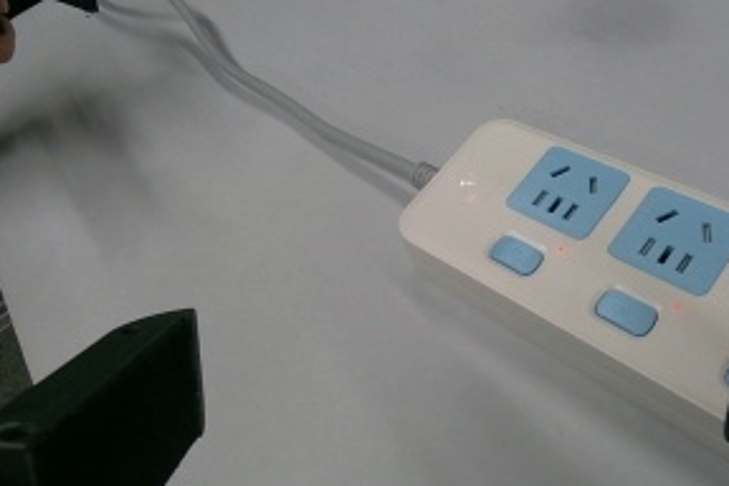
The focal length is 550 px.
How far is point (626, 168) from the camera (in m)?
0.202
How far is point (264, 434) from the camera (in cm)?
21.7
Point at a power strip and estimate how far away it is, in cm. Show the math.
Location: (621, 267)
Endpoints: (630, 396), (707, 195)
Size in pixels = sqrt((707 - 630)^2 + (396 - 195)^2) = 215 px
True size: about 7.4 cm
Depth = focal length * true size / size in pixels = 550 * 7.4 / 215 = 18.9 cm
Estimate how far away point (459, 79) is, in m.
0.292
